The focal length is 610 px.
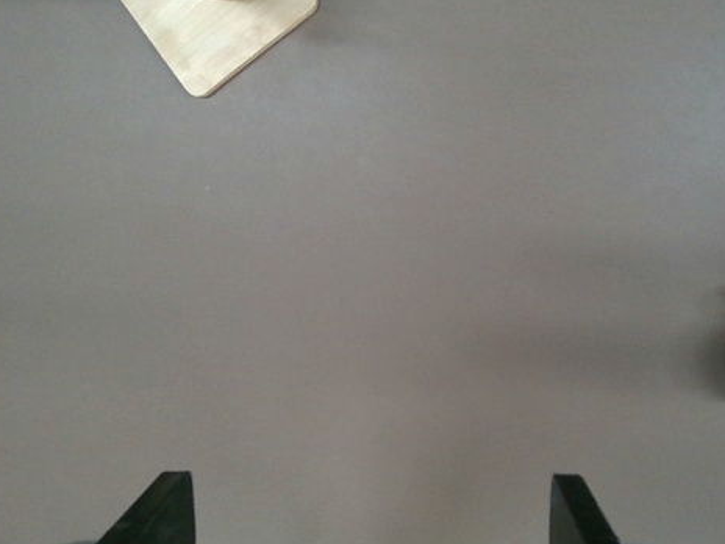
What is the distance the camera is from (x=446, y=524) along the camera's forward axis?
68.2 cm

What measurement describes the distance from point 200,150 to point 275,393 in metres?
0.27

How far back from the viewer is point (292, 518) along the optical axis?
0.71 meters

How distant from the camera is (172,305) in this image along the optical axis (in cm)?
67.8

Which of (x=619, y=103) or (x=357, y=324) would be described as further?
(x=357, y=324)

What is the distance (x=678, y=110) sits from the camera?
57.4 centimetres

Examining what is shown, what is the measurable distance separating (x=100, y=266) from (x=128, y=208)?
7.3 centimetres

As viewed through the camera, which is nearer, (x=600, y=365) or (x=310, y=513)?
(x=600, y=365)

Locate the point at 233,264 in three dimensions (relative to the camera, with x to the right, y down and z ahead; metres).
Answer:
(-0.137, -0.007, 0.662)

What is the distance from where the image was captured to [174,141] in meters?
0.65

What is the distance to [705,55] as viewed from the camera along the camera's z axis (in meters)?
0.56

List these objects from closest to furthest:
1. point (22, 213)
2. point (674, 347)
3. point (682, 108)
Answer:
point (682, 108), point (674, 347), point (22, 213)

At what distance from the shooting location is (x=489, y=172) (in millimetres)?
609

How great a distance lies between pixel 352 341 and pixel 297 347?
0.06 meters

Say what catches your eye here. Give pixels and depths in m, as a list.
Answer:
- rack [211,7]: 0.611 m

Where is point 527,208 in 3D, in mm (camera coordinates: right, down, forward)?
(169, -65, 610)

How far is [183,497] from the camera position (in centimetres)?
14.9

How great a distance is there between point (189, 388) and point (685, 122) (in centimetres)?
59.5
